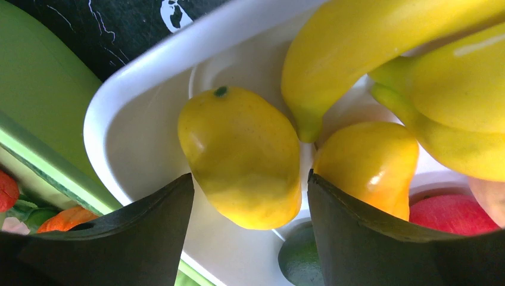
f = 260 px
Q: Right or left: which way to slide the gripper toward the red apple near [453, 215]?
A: That's right.
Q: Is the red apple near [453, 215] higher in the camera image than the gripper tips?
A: No.
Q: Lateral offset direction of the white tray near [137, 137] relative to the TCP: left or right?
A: From what I can see, left.
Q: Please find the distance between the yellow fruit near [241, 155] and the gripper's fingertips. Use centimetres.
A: That's about 3.4 centimetres.
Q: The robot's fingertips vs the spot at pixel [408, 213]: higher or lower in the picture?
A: In the picture, the robot's fingertips appear higher than the spot at pixel [408, 213].
